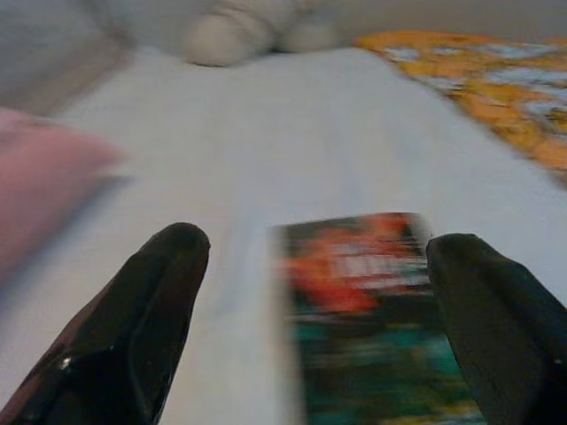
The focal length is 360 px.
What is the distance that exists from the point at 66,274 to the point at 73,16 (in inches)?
32.22

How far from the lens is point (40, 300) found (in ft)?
1.010

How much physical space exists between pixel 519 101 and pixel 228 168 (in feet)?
1.873

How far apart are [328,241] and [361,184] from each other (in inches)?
5.46

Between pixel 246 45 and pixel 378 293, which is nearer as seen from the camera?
pixel 378 293

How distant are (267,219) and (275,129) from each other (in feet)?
0.839

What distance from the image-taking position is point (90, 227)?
1.279ft

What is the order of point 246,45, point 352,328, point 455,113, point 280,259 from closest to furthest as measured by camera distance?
point 352,328
point 280,259
point 455,113
point 246,45

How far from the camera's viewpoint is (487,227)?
0.392 metres

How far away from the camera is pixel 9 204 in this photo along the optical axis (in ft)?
0.930

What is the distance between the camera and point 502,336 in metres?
0.068

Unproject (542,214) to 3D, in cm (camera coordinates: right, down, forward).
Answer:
(28.9, -0.1, 41.0)

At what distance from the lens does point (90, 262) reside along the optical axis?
347 mm

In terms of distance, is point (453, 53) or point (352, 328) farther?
point (453, 53)

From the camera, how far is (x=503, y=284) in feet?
0.234

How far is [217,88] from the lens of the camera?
2.668 ft

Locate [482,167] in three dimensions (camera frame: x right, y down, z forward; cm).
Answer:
(26.7, -6.6, 49.7)

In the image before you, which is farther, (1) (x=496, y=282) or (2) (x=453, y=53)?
(2) (x=453, y=53)

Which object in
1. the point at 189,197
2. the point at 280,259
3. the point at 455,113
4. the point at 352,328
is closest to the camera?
the point at 352,328

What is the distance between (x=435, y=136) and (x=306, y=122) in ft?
0.708

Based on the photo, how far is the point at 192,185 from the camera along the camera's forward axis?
1.529 ft

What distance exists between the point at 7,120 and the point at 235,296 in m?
0.272

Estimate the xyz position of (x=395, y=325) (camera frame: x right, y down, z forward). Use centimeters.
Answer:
(8.2, 8.4, 27.7)
